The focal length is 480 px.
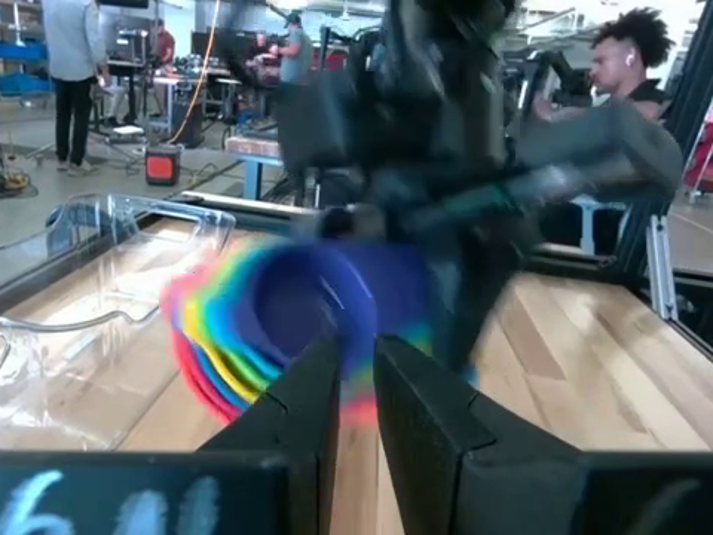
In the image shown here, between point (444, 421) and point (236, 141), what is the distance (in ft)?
5.90

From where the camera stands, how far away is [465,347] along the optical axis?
0.696 feet

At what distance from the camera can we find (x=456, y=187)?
20.2 centimetres

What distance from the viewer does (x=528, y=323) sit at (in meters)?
0.58

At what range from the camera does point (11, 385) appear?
34.3 cm

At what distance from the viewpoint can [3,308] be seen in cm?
43.6

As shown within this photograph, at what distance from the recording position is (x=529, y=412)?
0.41 m

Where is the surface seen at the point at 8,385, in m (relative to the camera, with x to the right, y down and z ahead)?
(-0.265, 0.090, 0.342)

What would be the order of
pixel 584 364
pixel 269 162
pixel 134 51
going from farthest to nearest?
pixel 134 51, pixel 269 162, pixel 584 364

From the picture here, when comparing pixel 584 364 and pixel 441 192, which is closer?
pixel 441 192

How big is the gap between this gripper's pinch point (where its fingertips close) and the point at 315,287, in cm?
8.7

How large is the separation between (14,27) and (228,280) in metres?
4.57

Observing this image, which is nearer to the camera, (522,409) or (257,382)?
(257,382)

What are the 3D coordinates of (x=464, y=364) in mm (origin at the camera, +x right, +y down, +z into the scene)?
(47, 43, 216)

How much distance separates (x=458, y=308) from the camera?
206 mm

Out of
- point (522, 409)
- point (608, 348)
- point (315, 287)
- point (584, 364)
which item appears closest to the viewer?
point (315, 287)

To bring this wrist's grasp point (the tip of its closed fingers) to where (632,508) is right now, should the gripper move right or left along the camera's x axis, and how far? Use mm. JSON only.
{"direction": "right", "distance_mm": 20}

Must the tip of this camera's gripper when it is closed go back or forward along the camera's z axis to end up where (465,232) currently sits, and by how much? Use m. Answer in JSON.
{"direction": "forward", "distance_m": 0.089}

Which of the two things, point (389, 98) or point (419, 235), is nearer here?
point (389, 98)

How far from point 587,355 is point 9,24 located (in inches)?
179.76

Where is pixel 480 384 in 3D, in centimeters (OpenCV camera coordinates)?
(11.1, 10.5, 44.3)

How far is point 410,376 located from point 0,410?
1.176ft

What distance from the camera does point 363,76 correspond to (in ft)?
0.58

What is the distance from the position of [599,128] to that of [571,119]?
0.039ft

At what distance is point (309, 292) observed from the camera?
0.19 meters

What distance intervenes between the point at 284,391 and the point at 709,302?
2.841 ft

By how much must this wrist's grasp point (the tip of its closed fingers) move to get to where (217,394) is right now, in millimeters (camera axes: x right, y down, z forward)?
(-52, 27, 63)
